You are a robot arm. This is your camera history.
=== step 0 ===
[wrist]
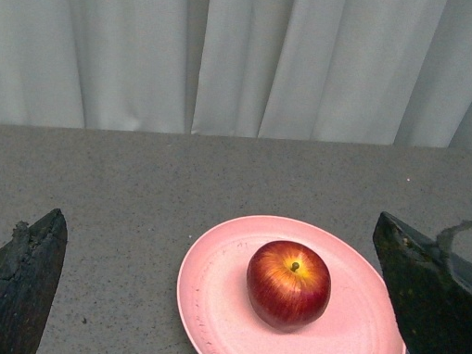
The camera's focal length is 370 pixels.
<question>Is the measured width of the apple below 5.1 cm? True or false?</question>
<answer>false</answer>
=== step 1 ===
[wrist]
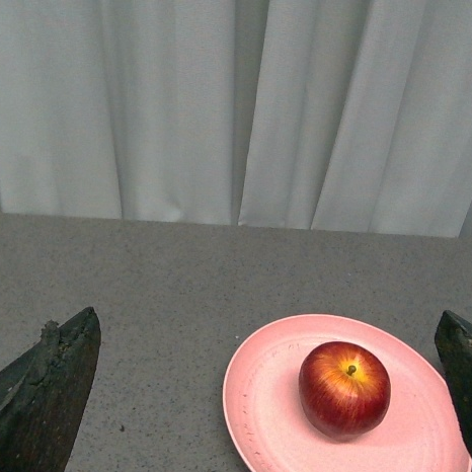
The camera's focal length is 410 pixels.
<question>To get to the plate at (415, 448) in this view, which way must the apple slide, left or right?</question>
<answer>right</answer>
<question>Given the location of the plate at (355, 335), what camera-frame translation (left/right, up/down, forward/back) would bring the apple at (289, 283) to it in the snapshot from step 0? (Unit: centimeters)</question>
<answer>right by 7.6, then down by 6.4, then forward by 3.2</answer>
